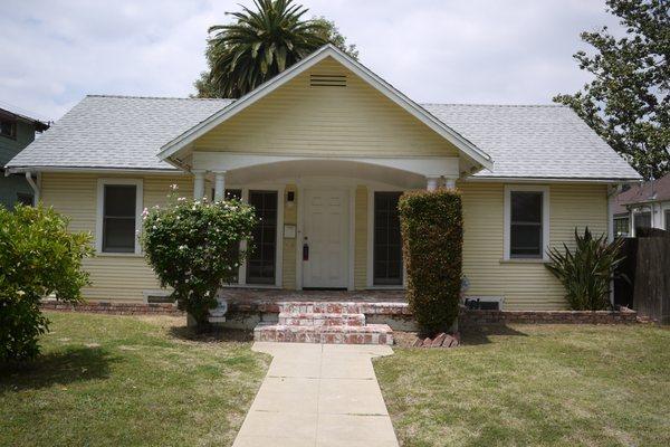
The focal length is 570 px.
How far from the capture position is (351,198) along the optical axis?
528 inches

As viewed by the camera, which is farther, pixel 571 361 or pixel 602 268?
pixel 602 268

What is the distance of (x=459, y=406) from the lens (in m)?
6.11

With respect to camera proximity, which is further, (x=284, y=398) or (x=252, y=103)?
(x=252, y=103)

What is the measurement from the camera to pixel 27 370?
690cm

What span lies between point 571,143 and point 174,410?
12.1 m

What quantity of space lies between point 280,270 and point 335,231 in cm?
158

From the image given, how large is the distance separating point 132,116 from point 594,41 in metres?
24.8

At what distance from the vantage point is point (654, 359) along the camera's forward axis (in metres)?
8.61

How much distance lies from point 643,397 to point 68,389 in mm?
6416

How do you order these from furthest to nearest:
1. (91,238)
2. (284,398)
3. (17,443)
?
(91,238), (284,398), (17,443)

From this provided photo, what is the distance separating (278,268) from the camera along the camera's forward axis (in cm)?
1342

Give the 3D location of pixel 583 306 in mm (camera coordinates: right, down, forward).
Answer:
(5372, 1799, 12336)

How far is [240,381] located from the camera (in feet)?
22.7

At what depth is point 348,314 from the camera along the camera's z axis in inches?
402

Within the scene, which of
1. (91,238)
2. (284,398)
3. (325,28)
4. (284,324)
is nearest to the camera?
(284,398)

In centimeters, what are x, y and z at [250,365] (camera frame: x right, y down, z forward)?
(-114, 192, 771)

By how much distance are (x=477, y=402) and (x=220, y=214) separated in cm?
535

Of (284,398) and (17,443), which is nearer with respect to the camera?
(17,443)

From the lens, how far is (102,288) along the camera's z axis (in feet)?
42.1

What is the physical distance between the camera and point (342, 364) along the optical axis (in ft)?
26.3

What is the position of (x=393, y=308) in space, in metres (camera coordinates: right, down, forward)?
(1.07, 1.56, 10.39)

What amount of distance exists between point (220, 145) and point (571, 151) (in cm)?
853
